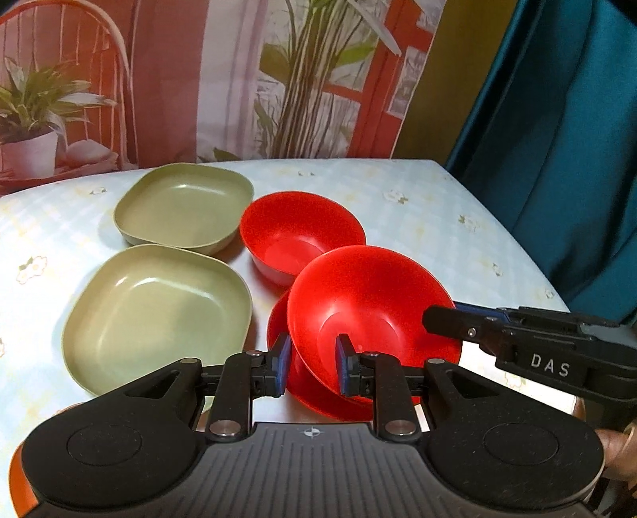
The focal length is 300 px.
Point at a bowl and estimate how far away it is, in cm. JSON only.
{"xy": [286, 229], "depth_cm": 29.0}
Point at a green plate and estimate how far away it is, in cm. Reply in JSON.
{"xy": [158, 305], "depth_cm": 22.1}
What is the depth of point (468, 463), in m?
0.043
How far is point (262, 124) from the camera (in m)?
0.451
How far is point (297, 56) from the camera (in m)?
0.365
